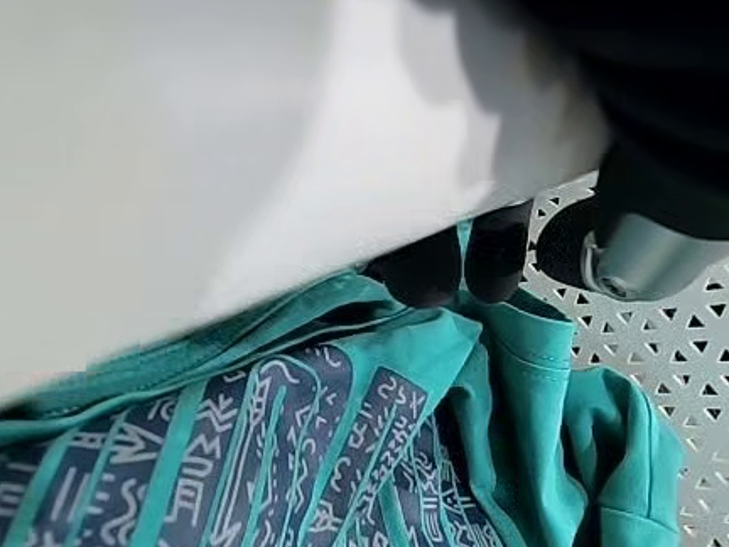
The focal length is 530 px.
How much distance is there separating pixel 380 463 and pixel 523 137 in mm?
150

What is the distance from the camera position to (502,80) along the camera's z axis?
62mm

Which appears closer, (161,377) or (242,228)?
(242,228)

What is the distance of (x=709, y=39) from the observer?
0.049m

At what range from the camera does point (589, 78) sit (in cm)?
6.6

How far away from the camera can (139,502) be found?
0.381ft

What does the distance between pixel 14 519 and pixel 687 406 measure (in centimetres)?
24.9

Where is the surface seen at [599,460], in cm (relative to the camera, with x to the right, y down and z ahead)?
(8.9, 7.0, 19.1)

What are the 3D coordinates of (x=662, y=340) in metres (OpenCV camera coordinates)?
(0.139, 0.031, 0.234)

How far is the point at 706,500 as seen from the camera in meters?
0.235

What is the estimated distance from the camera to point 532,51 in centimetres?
6.2

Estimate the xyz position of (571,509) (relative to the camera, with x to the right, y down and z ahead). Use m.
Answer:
(0.073, 0.084, 0.181)

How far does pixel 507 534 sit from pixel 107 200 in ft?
0.594

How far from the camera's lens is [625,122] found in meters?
0.066

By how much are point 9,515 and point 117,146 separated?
9.4cm

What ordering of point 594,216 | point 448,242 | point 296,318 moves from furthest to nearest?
point 296,318 → point 448,242 → point 594,216

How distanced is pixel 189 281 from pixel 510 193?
47mm

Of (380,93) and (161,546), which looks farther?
(161,546)

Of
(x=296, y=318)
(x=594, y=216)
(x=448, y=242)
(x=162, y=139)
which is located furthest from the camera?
(x=296, y=318)

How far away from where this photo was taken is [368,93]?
55 mm

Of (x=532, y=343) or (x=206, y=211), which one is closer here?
(x=206, y=211)

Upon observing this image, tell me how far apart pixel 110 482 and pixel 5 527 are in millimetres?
18

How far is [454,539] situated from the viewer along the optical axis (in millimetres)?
171
